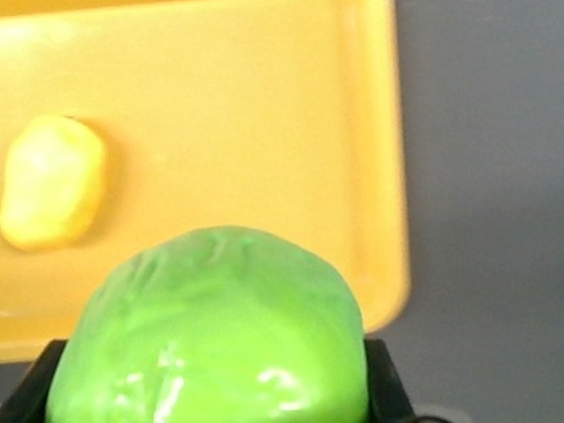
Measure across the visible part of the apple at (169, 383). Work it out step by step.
True span ≈ 6.3 cm
Endpoints: (52, 383), (367, 383)
Apparent span = 367 - 52 = 315 px
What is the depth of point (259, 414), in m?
0.111
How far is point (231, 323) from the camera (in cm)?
11.7
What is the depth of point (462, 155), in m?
0.445
